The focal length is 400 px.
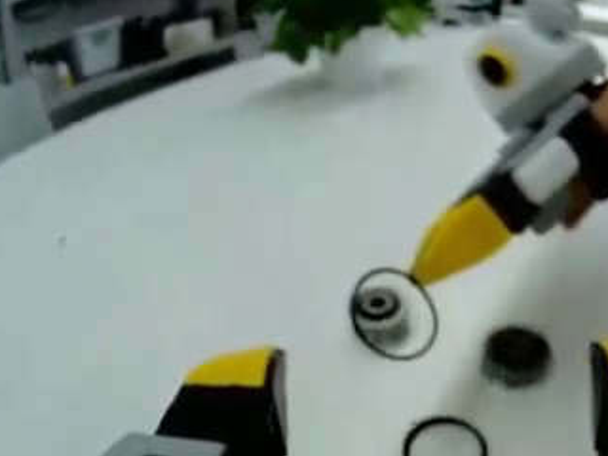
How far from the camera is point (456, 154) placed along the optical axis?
0.47 metres

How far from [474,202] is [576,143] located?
63 mm

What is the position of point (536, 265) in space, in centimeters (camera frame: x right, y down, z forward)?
(18.3, 3.5, 28.6)

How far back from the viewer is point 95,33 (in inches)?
72.00

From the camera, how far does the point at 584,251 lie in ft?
0.92

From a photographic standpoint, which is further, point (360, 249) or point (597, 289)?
point (360, 249)

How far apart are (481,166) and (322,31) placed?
1.515 feet

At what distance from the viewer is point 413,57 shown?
3.237 feet

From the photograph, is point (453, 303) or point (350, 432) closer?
point (350, 432)

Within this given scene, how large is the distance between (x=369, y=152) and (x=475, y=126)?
0.570 ft

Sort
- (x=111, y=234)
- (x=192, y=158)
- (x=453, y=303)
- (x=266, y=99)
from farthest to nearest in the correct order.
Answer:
(x=266, y=99) → (x=192, y=158) → (x=111, y=234) → (x=453, y=303)

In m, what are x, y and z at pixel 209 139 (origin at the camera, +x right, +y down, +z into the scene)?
(-0.161, -0.138, 0.652)

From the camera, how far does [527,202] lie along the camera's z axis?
0.16m

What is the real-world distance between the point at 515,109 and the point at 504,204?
0.273 feet

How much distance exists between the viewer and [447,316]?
26.8 cm

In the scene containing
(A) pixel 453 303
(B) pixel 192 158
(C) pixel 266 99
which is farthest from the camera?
(C) pixel 266 99

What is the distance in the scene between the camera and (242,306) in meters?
0.32

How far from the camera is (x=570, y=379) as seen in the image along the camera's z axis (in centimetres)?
19.7

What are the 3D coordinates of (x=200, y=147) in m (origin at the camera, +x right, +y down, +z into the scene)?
(-0.170, -0.120, 0.628)

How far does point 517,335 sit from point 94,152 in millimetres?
747

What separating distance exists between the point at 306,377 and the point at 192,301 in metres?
0.13

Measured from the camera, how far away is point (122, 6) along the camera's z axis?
2.14 metres

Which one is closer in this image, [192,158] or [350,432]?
[350,432]
